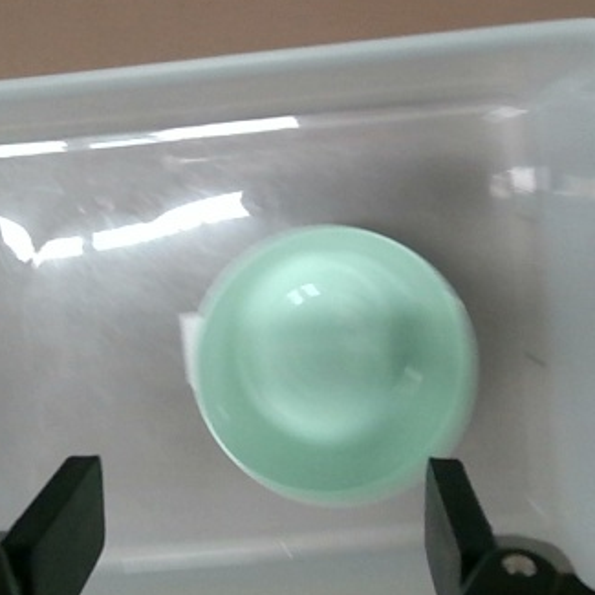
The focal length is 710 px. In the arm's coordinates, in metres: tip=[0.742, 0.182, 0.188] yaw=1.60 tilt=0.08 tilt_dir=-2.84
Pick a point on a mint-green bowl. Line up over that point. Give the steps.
Mint-green bowl: pixel (335, 348)
Where the gripper would land: (296, 364)
Gap right in the image ≈ 0.019 m
Gap up in the image ≈ 0.007 m
Image right, in the arm's axes = (cos(yaw), sin(yaw)) = (cos(1.60), sin(1.60)) = (-0.029, 1.000)
Image up, in the arm's axes = (-sin(yaw), cos(yaw)) = (-1.000, -0.029)
Move = gap right × image right + gap up × image up = 0.019 × (-0.029, 1.000) + 0.007 × (-1.000, -0.029) = (-0.008, 0.019) m
Target = tip + move = (0.742, 0.182) + (-0.008, 0.019) = (0.734, 0.201) m
Length of the move = √((-0.008)² + 0.019²) = 0.021 m
Lined up before moving (within 0.02 m)? 0.021 ≥ 0.02, so no
